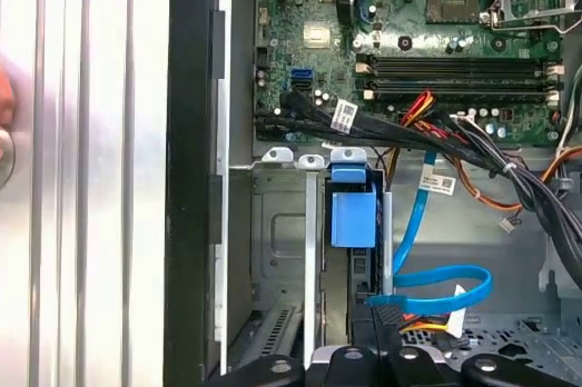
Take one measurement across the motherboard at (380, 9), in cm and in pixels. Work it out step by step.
True size ≈ 23.7 cm
Edge pixels: (257, 6), (562, 15)
Size in pixels = sqrt((562 - 257)^2 + (15 - 6)^2) = 305 px
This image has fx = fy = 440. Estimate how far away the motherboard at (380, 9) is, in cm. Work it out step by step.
Depth = focal length * true size / size in pixels = 440 * 23.7 / 305 = 34.2 cm
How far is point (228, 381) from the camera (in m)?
0.103
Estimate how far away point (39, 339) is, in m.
0.375
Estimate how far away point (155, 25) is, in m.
0.379
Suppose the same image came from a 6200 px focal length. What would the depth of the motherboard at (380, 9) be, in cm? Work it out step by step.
Depth = focal length * true size / size in pixels = 6200 * 23.7 / 305 = 481.8 cm
